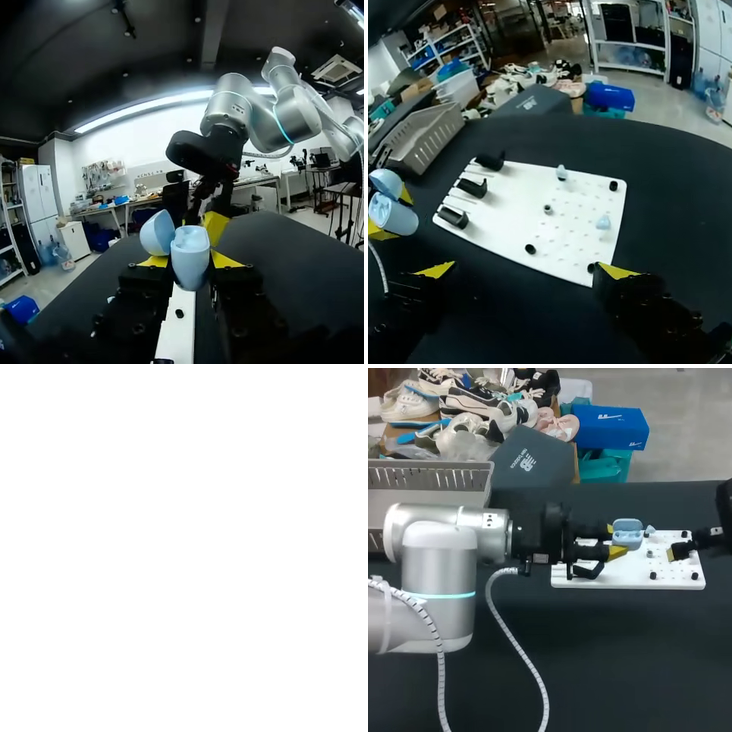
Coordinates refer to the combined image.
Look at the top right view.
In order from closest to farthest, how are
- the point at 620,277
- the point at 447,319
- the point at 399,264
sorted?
the point at 620,277, the point at 447,319, the point at 399,264

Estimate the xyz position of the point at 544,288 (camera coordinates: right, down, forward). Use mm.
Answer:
(-4, 127, 193)

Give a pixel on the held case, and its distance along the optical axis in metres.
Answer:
[389,209], 0.086 metres

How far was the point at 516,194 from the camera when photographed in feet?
0.92

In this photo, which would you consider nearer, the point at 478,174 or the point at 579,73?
the point at 478,174

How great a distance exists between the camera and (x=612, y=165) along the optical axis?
295mm

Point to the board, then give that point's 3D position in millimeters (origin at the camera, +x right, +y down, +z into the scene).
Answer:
(507, 231), at (-59, 69, 242)

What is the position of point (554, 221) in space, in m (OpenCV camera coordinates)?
(0.007, 0.053, 0.241)

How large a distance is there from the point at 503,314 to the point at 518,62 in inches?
121.22

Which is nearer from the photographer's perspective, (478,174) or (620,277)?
(620,277)

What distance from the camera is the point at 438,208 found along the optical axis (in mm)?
290

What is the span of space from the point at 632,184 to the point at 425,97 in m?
1.52

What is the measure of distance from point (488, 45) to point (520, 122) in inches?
127.46

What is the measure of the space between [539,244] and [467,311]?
0.453 ft

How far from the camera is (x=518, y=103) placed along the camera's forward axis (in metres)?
0.74

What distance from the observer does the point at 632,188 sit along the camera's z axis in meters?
0.26

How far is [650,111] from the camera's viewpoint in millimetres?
1694

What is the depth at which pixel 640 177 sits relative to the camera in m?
0.27

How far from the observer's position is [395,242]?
0.871 ft
